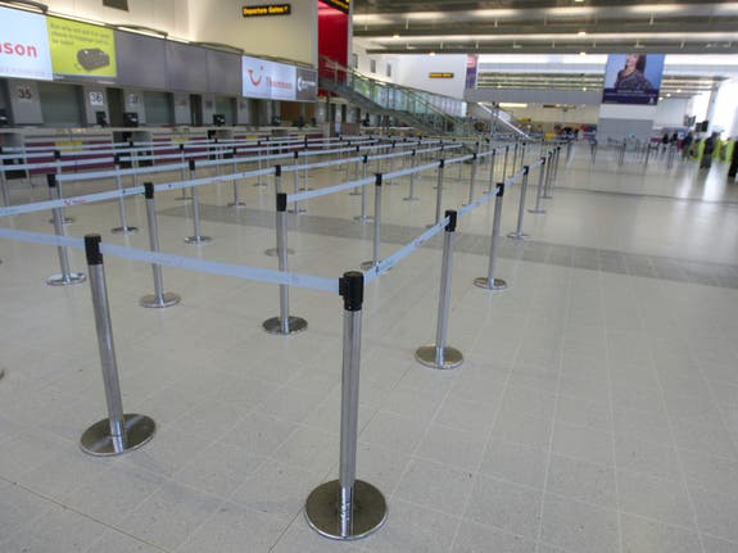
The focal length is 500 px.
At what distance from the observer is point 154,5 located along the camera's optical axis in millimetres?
14949

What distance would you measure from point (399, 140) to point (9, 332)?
10.1 meters

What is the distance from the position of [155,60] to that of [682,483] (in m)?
13.2

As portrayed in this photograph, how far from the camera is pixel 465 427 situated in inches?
98.4

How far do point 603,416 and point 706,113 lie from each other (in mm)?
47867

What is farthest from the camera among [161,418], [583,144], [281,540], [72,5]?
[583,144]

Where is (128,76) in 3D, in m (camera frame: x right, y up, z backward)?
(-5.45, 4.54, -11.33)

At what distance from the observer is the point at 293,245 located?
5.75 m

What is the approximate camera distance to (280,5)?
17.2 meters

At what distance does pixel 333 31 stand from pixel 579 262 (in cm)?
1777

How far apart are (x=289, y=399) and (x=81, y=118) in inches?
443

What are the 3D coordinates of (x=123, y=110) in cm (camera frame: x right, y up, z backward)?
(-588, 397, -1198)

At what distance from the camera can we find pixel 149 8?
14.8m

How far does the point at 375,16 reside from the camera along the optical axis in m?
23.4

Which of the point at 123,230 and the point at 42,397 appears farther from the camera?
the point at 123,230

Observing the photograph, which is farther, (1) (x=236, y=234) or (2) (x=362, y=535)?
(1) (x=236, y=234)

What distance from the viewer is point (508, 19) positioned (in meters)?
22.5

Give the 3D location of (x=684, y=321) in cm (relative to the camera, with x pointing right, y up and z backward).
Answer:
(247, -35, -400)

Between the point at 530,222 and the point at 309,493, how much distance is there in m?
6.31

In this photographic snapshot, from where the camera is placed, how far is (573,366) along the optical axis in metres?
3.19

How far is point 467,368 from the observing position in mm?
3104

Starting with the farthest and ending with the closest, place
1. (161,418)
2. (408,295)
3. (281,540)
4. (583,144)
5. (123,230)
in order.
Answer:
(583,144), (123,230), (408,295), (161,418), (281,540)
